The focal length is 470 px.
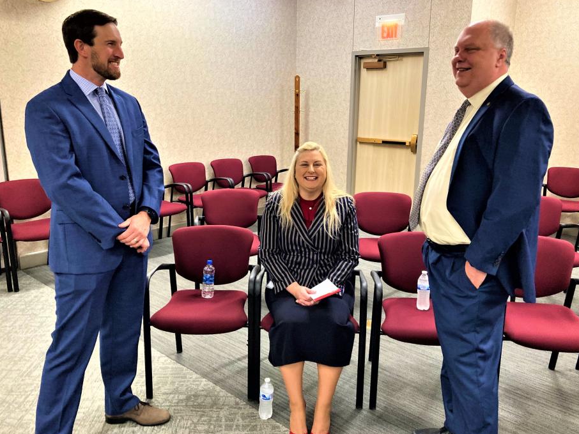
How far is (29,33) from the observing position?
4188 millimetres

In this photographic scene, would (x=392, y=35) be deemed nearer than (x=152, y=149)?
No

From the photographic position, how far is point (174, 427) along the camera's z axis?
2.20 meters

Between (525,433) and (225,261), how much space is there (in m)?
1.76

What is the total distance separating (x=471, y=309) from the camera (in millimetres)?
1717

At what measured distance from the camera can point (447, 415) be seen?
6.77 feet

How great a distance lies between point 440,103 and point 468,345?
4413 millimetres

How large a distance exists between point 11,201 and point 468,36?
386cm

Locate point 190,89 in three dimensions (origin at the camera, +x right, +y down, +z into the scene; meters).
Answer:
(-1.18, -1.51, 5.60)

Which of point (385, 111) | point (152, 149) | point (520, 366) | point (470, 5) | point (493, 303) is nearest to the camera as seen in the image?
point (493, 303)

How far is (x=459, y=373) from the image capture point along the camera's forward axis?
5.77ft

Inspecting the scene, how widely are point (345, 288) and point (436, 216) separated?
2.56 ft

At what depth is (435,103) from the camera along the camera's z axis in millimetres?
5634

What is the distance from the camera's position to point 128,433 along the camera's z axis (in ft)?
7.07

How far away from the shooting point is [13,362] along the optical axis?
2744 millimetres

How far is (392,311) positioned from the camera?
2428 mm

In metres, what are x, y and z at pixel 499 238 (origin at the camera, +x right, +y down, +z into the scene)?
(0.70, 0.07, 1.56)

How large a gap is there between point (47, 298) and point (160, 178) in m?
2.15

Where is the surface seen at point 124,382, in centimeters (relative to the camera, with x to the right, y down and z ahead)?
(-76, 76, 218)

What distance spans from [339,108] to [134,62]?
284 centimetres

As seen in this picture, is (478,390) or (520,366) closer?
(478,390)

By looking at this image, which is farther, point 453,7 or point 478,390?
point 453,7

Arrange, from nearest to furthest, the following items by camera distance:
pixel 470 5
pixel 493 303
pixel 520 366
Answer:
pixel 493 303, pixel 520 366, pixel 470 5
